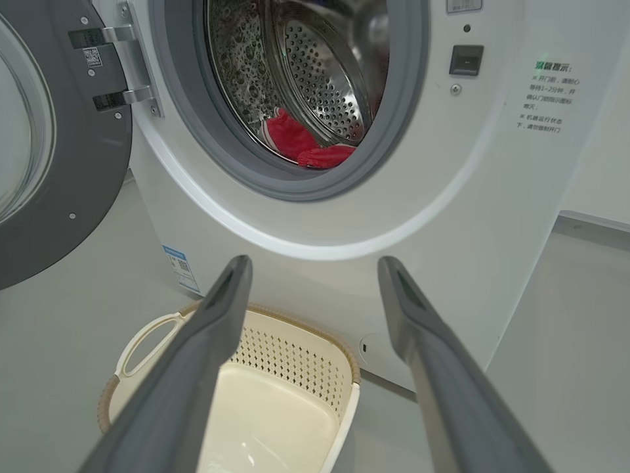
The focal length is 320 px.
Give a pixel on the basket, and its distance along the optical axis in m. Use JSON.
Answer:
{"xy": [296, 358], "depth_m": 0.469}

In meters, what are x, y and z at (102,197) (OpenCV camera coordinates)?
(-0.281, -0.052, 0.411)

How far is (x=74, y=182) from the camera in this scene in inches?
14.88

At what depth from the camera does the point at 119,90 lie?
378mm

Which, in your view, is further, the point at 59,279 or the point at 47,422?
the point at 59,279

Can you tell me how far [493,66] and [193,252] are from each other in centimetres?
48.6

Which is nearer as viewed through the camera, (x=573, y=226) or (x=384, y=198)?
(x=384, y=198)

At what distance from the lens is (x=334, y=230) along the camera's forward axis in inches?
15.35

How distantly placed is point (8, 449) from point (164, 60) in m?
0.579

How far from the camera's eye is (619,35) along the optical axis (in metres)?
0.182

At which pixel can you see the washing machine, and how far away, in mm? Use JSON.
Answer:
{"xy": [459, 198], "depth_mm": 279}

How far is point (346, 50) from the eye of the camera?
2.016 ft

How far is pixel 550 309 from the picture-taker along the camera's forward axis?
63.0cm

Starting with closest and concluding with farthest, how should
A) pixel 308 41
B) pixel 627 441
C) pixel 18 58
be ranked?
pixel 18 58, pixel 627 441, pixel 308 41

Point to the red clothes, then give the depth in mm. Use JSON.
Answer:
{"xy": [302, 141], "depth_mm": 455}

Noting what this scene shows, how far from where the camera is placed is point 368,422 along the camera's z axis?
465 mm

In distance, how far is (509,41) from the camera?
21.3 cm

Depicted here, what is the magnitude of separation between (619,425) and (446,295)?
0.376 m

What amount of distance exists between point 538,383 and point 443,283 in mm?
330

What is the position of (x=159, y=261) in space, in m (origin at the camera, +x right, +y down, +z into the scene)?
(-0.377, 0.059, 0.767)
